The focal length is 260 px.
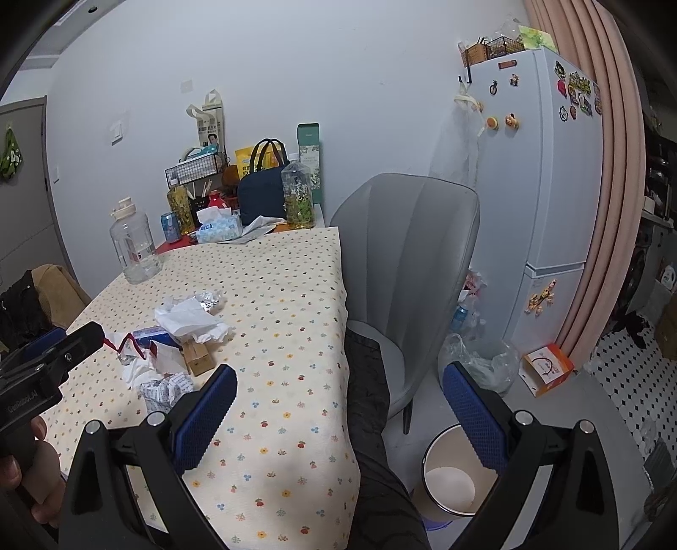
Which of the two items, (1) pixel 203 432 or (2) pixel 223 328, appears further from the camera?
(2) pixel 223 328

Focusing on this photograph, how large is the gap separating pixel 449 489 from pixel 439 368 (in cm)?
56.2

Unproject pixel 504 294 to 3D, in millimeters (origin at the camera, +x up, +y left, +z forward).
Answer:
(-19, -722, 965)

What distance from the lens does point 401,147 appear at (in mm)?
1029

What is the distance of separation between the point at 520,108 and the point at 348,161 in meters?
0.776

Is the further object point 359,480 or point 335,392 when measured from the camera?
point 335,392

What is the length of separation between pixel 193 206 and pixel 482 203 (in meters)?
1.259

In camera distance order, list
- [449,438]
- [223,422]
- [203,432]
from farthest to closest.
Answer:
[449,438]
[223,422]
[203,432]

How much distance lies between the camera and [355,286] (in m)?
0.800

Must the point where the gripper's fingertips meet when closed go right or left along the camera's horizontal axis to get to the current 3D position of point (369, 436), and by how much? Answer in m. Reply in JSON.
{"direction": "right", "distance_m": 0.049}

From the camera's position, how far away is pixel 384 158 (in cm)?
105.8

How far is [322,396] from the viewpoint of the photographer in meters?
0.267

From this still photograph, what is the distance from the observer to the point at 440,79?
2.767 ft

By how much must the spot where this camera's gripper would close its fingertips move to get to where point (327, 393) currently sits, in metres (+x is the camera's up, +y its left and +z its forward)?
(-0.077, 0.013, 0.142)

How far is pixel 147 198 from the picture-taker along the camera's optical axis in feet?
3.343

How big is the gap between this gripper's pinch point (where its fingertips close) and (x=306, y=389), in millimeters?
167

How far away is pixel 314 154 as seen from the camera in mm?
964

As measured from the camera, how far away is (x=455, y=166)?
1.046 metres

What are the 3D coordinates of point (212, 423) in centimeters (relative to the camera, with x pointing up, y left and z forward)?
(-5.0, 4.8, 8.1)

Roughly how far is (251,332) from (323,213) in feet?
2.979

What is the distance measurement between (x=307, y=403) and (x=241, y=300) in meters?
0.253

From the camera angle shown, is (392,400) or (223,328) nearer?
(223,328)

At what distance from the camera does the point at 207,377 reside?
0.289 metres

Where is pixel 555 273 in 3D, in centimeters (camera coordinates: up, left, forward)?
(7.0, -88.0, 78.0)

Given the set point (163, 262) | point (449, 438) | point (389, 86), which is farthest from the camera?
point (389, 86)

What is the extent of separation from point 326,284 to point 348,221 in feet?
1.121

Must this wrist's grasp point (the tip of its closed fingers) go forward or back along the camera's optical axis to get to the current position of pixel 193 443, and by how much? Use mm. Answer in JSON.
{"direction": "back", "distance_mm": 64}
